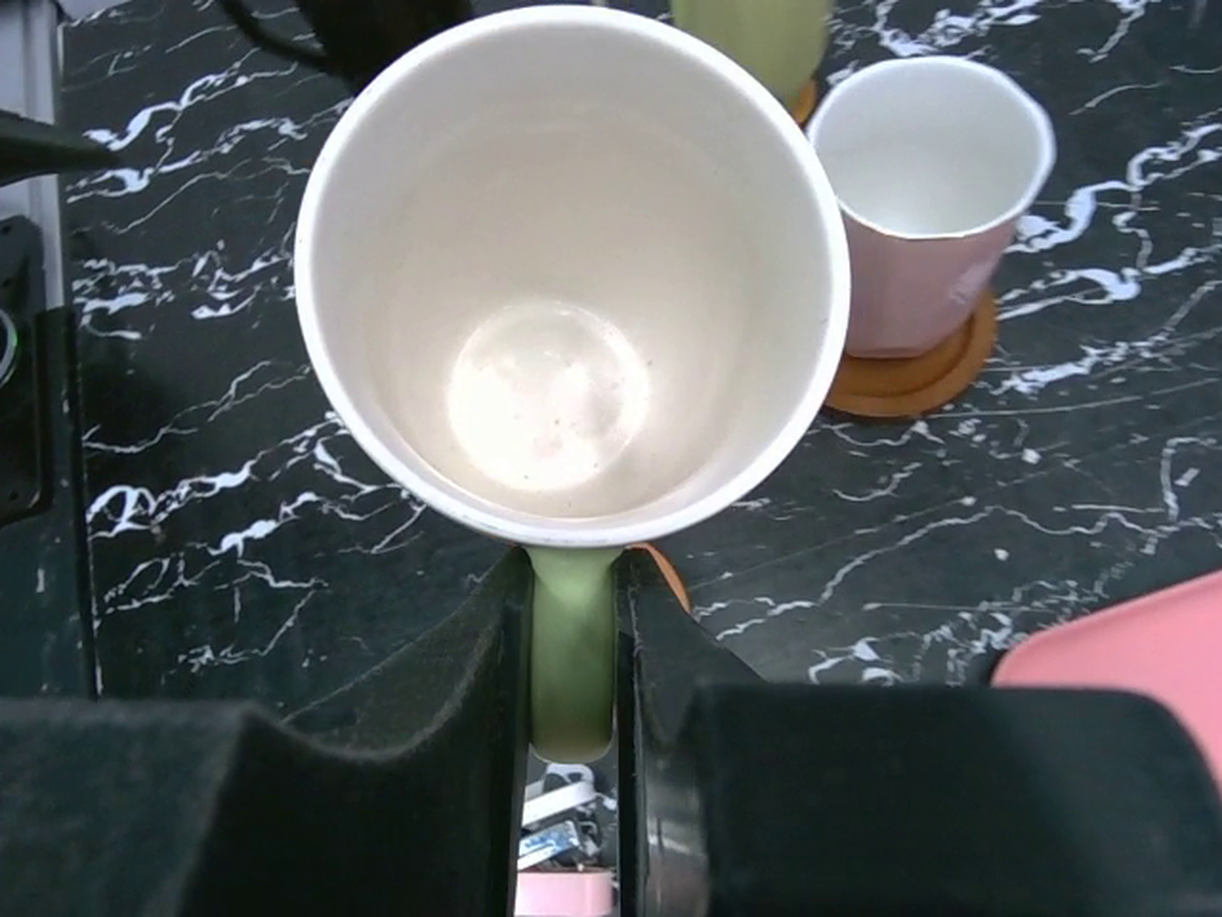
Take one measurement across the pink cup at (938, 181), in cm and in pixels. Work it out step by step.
True size: about 10.3 cm
Edges: (917, 58), (964, 321)
Apparent size = sqrt((964 - 917)^2 + (321 - 58)^2) = 267 px
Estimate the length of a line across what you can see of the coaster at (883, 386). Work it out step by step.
True size: about 8.3 cm
Edges: (834, 408), (995, 335)
Apparent size = sqrt((995 - 834)^2 + (408 - 335)^2) = 177 px
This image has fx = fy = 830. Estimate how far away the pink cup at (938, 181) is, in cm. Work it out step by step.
Depth = focal length * true size / apparent size = 830 * 10.3 / 267 = 32.0 cm
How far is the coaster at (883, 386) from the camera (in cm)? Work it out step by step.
Depth = focal length * true size / apparent size = 830 * 8.3 / 177 = 38.9 cm
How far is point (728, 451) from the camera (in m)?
0.14
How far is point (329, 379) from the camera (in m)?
0.11
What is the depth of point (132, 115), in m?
0.52
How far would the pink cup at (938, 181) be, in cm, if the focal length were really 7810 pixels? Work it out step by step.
Depth = focal length * true size / apparent size = 7810 * 10.3 / 267 = 301.3 cm
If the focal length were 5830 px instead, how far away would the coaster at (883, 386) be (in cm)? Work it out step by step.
Depth = focal length * true size / apparent size = 5830 * 8.3 / 177 = 273.4 cm
